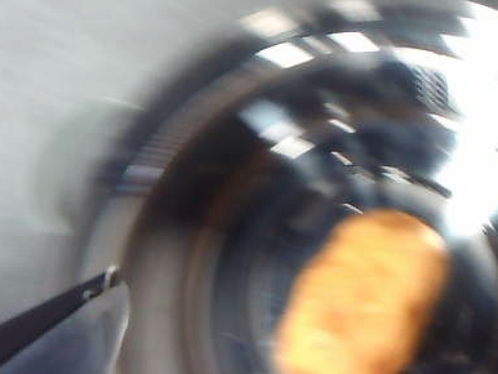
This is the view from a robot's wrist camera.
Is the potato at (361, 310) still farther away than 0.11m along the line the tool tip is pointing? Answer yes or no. no
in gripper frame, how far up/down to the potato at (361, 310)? down by 0.066m
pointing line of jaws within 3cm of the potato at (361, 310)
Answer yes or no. no
